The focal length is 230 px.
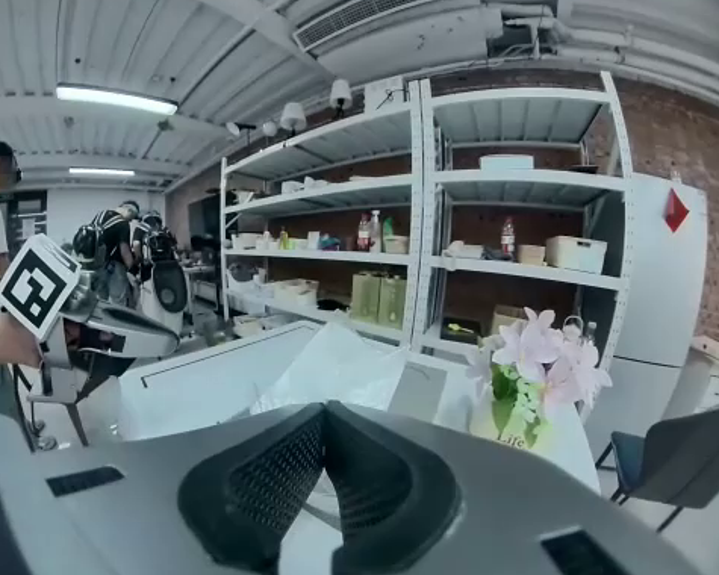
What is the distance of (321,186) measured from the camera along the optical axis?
1.428 metres

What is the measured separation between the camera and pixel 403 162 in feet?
5.808

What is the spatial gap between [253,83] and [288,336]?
2.825m

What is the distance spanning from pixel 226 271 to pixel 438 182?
6.900 ft

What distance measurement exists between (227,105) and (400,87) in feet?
7.905

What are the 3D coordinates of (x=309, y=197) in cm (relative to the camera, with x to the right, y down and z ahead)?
(-33.7, -63.4, 151.3)

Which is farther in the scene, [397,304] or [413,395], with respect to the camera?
[397,304]

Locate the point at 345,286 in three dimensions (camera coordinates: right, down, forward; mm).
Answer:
(-128, -7, 2175)

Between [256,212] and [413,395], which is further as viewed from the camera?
[256,212]

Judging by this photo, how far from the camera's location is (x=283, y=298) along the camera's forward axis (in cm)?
176.9

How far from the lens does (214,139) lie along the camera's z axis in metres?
2.893

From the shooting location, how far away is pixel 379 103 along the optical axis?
1.208m

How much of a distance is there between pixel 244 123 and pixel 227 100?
614 mm

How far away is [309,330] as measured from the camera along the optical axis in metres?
0.731

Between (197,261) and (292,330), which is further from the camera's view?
(197,261)

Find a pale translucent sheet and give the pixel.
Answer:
[338,356]

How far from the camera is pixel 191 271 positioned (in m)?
2.779

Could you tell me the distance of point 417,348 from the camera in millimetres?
1250
